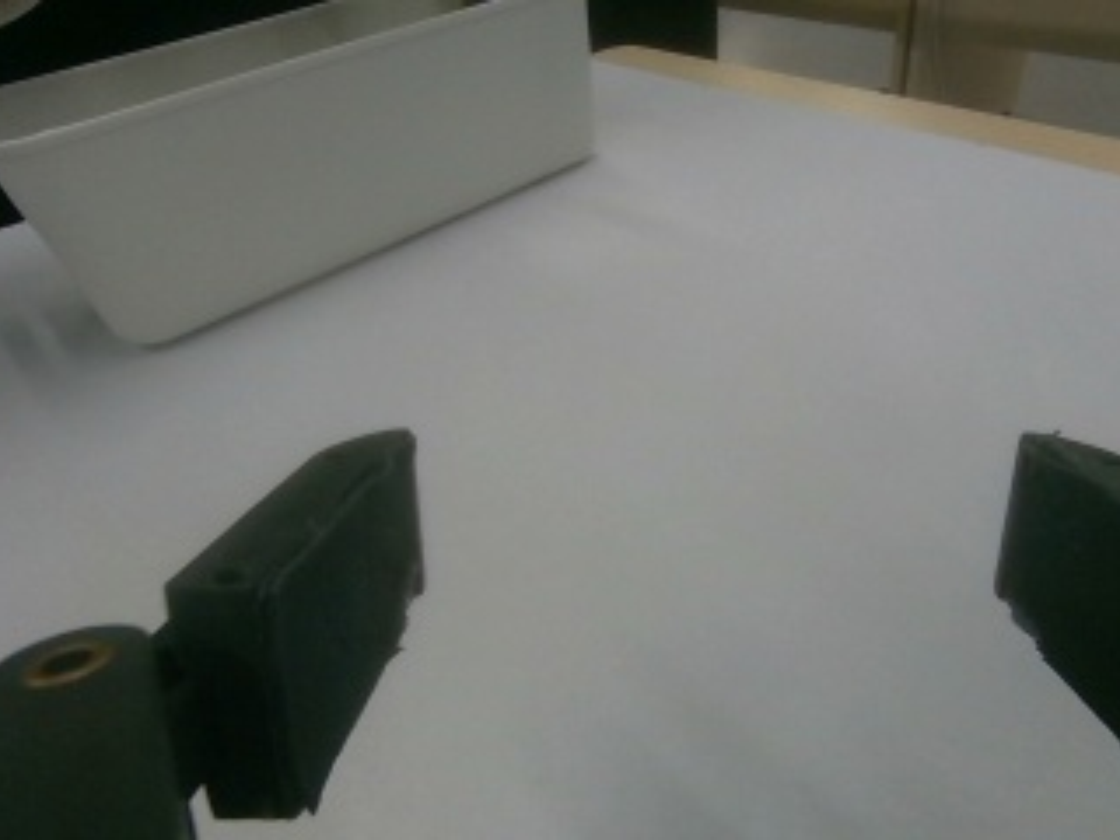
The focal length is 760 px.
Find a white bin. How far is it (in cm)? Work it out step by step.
Pixel: (222, 162)
Opposite edges: (36, 226), (589, 84)
Apparent size = √((589 - 36)² + (226 - 84)²) = 571 px
Physical size ≈ 25.7 cm
Distance = focal length · physical size / apparent size = 760 · 25.7 / 571 = 34.2 cm
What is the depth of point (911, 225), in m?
0.350
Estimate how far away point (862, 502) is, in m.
0.229
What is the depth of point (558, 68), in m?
0.391
